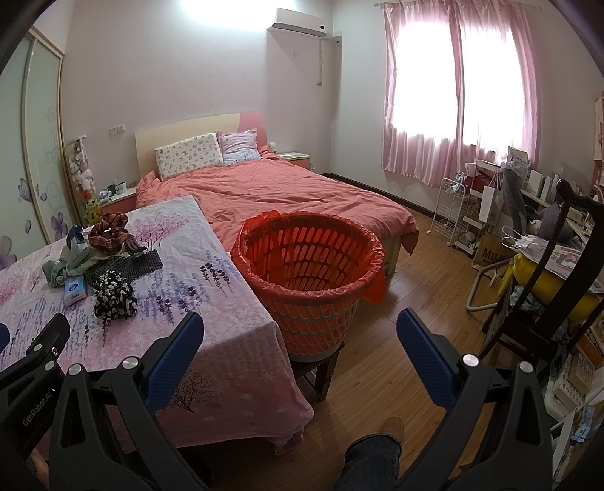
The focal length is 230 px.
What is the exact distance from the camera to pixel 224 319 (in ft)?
0.851

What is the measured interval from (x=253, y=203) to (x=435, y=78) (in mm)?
2168

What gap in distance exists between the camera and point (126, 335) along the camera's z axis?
0.218 m

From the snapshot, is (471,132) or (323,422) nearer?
(323,422)

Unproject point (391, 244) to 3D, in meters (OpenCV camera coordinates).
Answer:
(0.541, -0.009, 1.340)

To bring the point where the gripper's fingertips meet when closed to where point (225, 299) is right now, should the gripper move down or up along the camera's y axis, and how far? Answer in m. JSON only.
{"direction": "down", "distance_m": 0.033}

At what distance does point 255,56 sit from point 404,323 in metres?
3.019

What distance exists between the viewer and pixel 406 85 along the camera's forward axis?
189.1 cm

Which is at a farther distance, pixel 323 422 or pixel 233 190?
pixel 233 190

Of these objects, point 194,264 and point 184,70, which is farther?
point 184,70

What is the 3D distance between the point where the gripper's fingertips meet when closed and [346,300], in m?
0.210

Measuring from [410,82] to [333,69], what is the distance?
131.2 cm

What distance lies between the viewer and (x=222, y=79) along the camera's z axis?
1967 millimetres

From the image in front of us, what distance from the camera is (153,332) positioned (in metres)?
0.231

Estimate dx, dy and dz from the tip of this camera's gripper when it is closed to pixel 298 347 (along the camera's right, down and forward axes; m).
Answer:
(-0.008, 0.157, 0.289)

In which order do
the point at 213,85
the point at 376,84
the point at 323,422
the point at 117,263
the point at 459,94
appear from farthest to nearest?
the point at 376,84
the point at 213,85
the point at 459,94
the point at 323,422
the point at 117,263

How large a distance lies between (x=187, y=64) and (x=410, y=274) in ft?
9.423

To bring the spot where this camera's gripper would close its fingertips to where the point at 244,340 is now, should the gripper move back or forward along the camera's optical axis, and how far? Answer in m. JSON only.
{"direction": "forward", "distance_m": 0.116}

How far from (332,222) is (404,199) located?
93.40 inches

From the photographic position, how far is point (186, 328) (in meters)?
0.089

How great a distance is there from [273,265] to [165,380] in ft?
1.519

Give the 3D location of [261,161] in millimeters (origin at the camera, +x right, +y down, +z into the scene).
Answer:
(-414, -855, 2219)

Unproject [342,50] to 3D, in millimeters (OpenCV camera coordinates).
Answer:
(566, -2726, 2345)

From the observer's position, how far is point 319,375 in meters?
0.652

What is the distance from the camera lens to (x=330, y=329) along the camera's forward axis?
38.7 cm

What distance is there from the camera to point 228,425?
29.5 cm

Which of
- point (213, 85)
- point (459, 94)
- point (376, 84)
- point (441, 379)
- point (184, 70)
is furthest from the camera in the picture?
point (376, 84)
